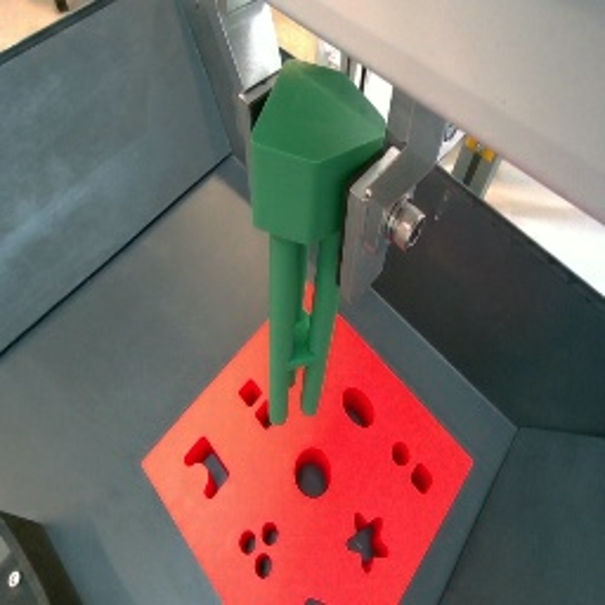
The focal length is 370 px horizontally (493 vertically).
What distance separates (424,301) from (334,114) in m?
0.363

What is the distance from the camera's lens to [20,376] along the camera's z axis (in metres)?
0.435

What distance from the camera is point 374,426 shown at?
1.221 ft

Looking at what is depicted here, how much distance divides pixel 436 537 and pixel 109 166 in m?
0.522

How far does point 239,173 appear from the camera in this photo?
0.571 m

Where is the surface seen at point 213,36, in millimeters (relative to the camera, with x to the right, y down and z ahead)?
(-116, -283, 519)

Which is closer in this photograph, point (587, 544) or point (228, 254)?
point (587, 544)

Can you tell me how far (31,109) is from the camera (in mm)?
448

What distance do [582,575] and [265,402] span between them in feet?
0.962

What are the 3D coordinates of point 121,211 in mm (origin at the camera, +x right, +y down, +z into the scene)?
(-239, -94, 504)

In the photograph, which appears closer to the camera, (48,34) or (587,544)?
(587,544)

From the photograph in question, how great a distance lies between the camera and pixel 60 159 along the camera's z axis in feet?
1.524

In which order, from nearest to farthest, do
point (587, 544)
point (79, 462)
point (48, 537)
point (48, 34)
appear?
point (587, 544) → point (48, 537) → point (79, 462) → point (48, 34)

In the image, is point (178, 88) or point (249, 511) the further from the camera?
point (178, 88)

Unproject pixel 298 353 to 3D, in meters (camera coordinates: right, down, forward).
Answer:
(0.002, 0.020, 0.189)

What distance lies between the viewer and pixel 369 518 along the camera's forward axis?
13.33 inches

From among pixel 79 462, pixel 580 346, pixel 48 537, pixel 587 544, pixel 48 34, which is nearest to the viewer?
pixel 587 544

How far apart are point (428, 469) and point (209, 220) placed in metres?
0.375

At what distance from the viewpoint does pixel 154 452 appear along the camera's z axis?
357 mm

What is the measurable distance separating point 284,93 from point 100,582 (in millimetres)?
394

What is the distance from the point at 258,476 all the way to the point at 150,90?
1.387 feet

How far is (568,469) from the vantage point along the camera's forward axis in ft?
1.183

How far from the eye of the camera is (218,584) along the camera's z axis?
0.315 metres
